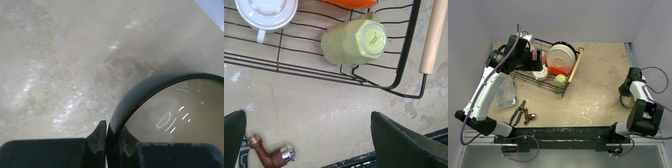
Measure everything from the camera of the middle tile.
I need the depth offset of the spot at x=328, y=31 relative to the pale wood handle located at x=437, y=16, please. I need it in cm. Reply in plain English.
Answer:
10.1 centimetres behind.
I need the depth offset of the spot at x=269, y=32 relative to the yellow-green mug located at x=351, y=40, please. I need it in cm. Reply in plain English.
Answer:
5.5 centimetres behind.
I need the depth offset of the spot at x=245, y=103 relative to the dish rack located at x=410, y=25, please. I need it in cm. Reply in plain English.
Answer:
8.2 centimetres behind.
Distance of the spot at x=252, y=56 from camera < 20 centimetres?
Answer:
no
Give me the depth of the spot at x=354, y=105. I need it in cm. Reply in plain English.
Answer:
It's about 49.5 centimetres away.
Tell me how far into the scene the spot at x=313, y=91 sits, measured from the camera. I need it in cm. Reply in plain English.
Answer:
46.2 centimetres from the camera.
